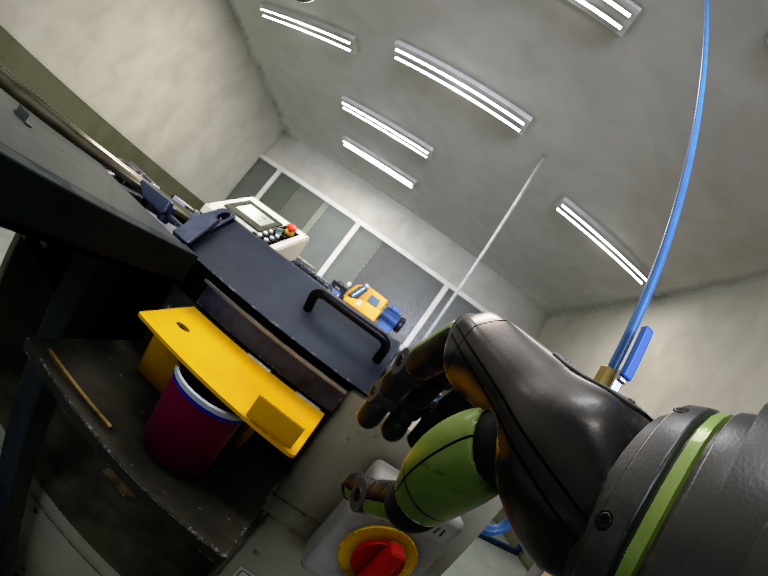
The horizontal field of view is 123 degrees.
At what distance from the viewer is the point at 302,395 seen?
0.32 metres

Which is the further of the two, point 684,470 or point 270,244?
point 270,244

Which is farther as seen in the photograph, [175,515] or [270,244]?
[270,244]

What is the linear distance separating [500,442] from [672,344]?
11.309 feet

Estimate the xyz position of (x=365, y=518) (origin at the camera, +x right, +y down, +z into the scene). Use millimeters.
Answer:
(-16, 198, 263)

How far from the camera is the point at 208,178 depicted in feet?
16.62

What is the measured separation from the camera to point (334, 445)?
1.064 feet

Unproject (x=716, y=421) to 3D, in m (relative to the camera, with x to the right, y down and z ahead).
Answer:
(0.066, 0.026, 0.046)

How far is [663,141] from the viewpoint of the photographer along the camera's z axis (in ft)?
5.42

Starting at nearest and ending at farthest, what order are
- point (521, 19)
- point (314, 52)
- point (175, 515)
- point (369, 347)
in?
point (175, 515) < point (369, 347) < point (521, 19) < point (314, 52)

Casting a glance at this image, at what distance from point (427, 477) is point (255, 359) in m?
0.27

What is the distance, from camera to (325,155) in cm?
598.7

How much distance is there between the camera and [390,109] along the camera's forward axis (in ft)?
11.47

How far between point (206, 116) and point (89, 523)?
16.637ft

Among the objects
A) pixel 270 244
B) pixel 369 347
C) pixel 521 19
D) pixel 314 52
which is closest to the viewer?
pixel 369 347

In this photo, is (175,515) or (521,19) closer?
(175,515)

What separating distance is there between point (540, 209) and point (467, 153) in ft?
3.08

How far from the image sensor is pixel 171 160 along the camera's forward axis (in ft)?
13.36

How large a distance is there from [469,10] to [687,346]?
304.2 cm

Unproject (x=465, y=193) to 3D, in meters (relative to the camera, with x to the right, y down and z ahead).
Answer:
(0.982, -1.138, 4.142)

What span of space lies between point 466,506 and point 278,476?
0.26 metres

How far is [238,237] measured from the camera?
0.40m

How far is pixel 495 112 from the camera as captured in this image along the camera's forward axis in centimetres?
251.0
